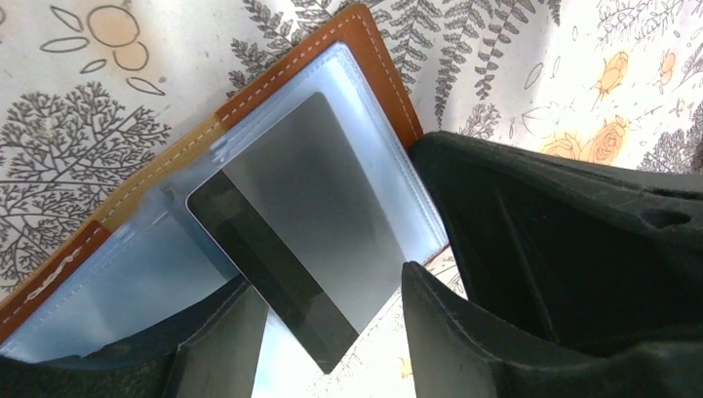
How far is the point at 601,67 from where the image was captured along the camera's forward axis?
19.9cm

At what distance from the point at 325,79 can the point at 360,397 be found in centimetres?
15.9

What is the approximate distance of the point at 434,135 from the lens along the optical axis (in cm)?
14.9

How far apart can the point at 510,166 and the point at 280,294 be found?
0.08m

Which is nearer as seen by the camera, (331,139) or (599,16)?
(331,139)

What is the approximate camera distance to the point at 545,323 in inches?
4.79

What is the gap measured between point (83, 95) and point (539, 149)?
184mm

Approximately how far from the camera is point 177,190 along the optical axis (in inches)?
4.73

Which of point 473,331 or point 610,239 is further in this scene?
point 610,239

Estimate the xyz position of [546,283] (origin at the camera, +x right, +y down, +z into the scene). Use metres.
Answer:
(0.057, 0.025, 0.124)

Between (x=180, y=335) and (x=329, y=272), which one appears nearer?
(x=180, y=335)

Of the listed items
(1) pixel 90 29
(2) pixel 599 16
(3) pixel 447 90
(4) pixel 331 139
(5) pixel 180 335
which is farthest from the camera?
(2) pixel 599 16

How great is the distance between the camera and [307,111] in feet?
0.44

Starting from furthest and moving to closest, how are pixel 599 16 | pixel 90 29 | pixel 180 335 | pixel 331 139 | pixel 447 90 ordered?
pixel 599 16, pixel 447 90, pixel 331 139, pixel 90 29, pixel 180 335

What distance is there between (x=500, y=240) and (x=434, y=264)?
0.07 m

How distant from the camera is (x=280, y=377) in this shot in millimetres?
174

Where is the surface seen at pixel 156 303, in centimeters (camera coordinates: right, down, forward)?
(-6.1, 3.3, 12.7)

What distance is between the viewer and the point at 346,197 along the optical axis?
5.87 inches

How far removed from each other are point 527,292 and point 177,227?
0.11 meters

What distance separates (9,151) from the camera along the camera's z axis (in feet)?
0.34

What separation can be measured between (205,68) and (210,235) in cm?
4.8

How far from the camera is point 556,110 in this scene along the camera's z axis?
195mm

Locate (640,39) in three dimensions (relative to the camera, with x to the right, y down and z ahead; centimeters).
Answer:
(13.8, -7.6, 20.5)
